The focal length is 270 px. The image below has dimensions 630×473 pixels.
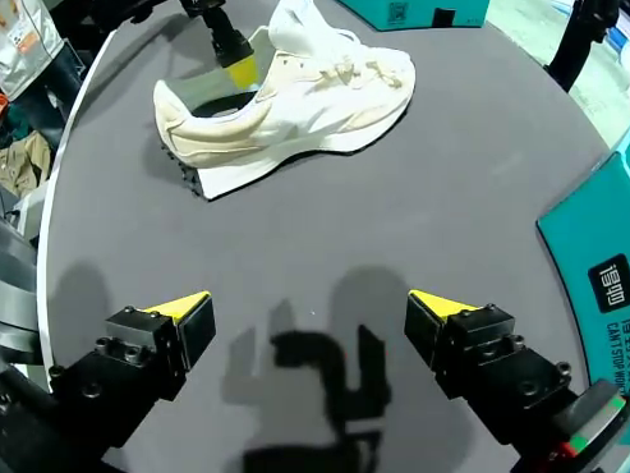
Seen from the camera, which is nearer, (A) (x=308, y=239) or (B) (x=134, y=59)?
(A) (x=308, y=239)

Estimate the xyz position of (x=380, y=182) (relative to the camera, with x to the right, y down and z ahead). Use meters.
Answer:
(0.065, -0.053, 0.261)

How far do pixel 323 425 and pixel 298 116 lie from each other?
262 millimetres

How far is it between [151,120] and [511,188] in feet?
1.59

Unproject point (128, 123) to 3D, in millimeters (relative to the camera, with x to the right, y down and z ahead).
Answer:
(-289, -164, 318)

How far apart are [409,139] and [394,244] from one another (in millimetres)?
127

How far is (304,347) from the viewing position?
212 mm

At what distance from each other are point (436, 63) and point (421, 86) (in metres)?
0.08

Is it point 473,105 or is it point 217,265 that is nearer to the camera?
point 217,265

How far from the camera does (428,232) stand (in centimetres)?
24.0

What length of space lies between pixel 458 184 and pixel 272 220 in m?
0.20

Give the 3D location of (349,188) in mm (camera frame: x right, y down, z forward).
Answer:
(34, -46, 260)

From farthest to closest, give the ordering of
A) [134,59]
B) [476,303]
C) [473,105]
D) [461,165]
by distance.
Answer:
1. [134,59]
2. [473,105]
3. [461,165]
4. [476,303]

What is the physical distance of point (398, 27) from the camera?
14.38 inches

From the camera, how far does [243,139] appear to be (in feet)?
0.69

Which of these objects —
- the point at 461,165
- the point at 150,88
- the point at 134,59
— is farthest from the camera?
the point at 134,59

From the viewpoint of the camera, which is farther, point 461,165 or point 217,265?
point 461,165

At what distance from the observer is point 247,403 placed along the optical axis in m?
0.20

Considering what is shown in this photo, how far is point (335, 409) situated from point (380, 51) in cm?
34.2

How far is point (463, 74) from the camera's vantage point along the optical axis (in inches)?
12.67

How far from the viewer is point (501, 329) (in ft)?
0.22

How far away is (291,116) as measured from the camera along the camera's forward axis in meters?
0.21

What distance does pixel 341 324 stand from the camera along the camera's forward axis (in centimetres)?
21.7
